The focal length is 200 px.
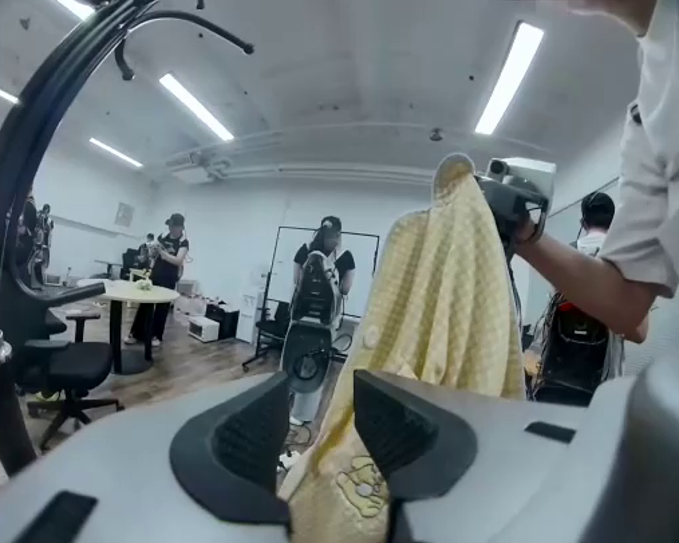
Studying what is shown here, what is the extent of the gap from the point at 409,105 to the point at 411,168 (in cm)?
102.6

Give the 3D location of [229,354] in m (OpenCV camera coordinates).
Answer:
(-1.400, 1.074, 2.268)

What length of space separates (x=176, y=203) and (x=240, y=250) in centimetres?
259.5

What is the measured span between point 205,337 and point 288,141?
3443 millimetres

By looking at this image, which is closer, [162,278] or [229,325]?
[162,278]

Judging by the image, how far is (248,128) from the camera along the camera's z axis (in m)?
2.903

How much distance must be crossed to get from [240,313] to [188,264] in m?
1.780

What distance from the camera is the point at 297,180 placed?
340.1 cm

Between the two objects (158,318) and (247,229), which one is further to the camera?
(247,229)

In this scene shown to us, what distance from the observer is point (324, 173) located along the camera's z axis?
111.78 inches

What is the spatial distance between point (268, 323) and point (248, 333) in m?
0.527

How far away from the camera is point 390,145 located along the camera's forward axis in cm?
292.1

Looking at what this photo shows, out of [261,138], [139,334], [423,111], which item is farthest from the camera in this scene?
[261,138]

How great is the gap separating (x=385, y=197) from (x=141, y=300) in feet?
10.743

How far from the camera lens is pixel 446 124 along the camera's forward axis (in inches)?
100.16

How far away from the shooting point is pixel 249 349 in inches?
103.49

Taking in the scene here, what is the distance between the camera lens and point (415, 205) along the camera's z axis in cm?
299.3

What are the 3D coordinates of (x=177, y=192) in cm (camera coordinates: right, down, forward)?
(-397.5, -200.7, 396.0)

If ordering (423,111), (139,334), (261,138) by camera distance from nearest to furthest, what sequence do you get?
(139,334) < (423,111) < (261,138)

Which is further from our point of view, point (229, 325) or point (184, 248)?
point (229, 325)

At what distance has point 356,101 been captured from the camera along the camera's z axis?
2.466 meters

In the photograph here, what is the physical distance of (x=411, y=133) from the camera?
8.540 ft

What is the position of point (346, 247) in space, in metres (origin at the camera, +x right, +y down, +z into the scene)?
(0.074, -0.264, 2.206)
